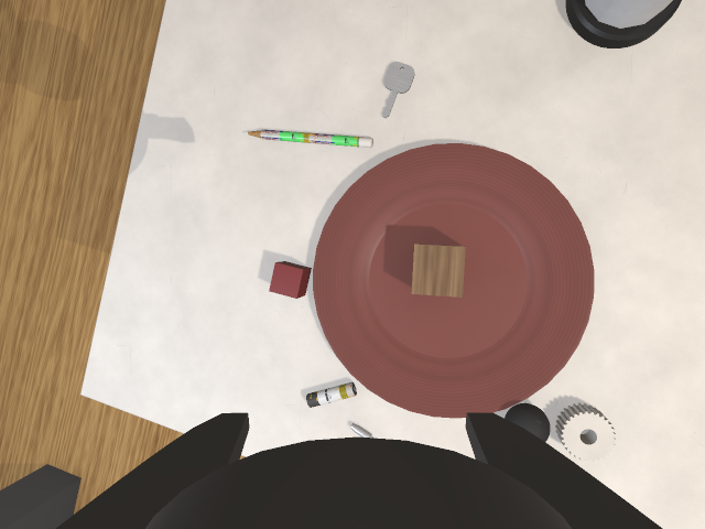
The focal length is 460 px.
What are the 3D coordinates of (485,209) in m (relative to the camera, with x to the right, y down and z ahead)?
(0.125, -0.051, 0.434)

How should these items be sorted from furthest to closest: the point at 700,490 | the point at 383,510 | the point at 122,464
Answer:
the point at 122,464 → the point at 700,490 → the point at 383,510

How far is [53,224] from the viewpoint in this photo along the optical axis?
4.530ft

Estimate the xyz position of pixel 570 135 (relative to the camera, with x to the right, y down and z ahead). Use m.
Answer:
(0.199, -0.119, 0.421)

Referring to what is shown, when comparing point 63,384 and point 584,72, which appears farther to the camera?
point 63,384

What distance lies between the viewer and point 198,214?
49.5 centimetres

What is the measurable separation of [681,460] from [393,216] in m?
0.342

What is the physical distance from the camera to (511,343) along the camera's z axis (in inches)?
17.04

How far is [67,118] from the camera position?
4.445 feet

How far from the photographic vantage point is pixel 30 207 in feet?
4.571

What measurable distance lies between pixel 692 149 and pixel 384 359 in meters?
0.333

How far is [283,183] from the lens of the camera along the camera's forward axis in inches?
18.70

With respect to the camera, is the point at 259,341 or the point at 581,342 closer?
the point at 581,342

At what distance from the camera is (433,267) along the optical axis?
1.321ft

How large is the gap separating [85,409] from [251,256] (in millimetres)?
1227

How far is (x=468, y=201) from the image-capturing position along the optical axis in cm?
43.6

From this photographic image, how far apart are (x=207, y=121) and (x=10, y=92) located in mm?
1310
